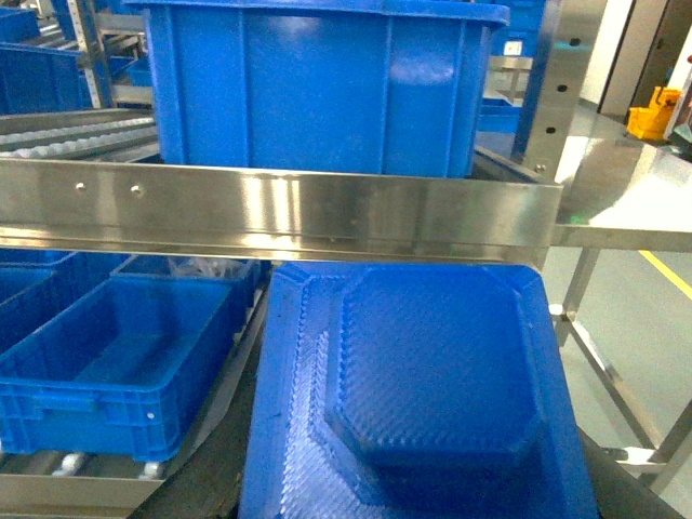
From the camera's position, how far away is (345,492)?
0.199ft

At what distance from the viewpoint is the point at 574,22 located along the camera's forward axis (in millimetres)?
483

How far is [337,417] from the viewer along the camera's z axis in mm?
62

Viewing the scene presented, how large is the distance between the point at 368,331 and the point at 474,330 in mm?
16

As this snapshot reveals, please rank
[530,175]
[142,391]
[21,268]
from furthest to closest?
[21,268] > [142,391] > [530,175]

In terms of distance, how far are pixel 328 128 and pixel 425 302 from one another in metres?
0.390

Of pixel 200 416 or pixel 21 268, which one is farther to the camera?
pixel 21 268

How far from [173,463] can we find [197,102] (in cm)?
63.6

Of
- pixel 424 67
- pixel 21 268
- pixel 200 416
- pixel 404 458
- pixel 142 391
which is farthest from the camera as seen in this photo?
pixel 21 268

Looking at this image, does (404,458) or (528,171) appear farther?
(528,171)

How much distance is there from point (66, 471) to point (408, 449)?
91.1 centimetres

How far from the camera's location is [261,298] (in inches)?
49.96

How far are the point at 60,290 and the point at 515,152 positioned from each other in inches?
44.16

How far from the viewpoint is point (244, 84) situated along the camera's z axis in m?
0.406

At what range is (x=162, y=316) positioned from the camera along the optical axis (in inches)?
43.44

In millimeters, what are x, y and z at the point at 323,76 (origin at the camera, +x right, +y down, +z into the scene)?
(-30, -182, 408)

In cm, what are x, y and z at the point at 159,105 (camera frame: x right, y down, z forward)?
(-18.9, -16.0, 42.0)

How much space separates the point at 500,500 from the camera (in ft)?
0.201

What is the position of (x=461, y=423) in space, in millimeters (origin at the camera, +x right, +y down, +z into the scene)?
(15, 21, 61)

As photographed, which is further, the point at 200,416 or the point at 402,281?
the point at 200,416

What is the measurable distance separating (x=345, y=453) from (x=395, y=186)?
39.4 centimetres

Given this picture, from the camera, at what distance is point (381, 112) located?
420 mm

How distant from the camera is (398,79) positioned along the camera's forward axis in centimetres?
40.9
